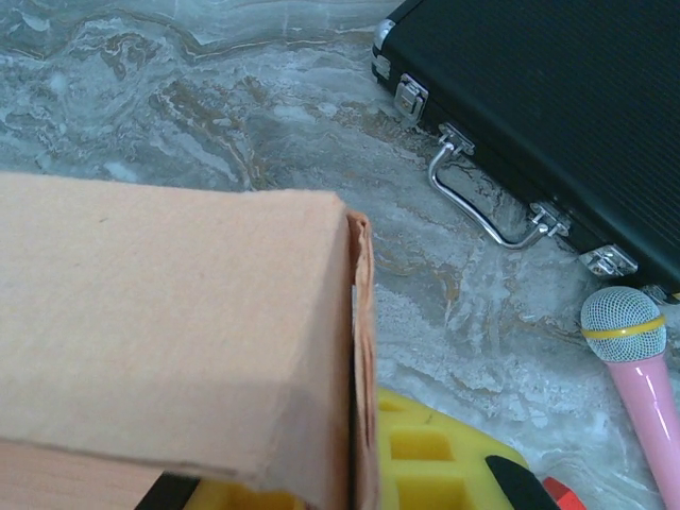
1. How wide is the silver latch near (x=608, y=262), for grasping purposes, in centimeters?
3.3 cm
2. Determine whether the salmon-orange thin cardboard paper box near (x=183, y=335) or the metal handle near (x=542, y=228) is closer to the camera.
The salmon-orange thin cardboard paper box
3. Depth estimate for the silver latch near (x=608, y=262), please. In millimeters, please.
300 mm
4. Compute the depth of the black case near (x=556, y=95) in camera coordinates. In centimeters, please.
29.6 cm
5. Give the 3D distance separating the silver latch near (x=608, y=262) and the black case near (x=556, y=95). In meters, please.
0.127 m
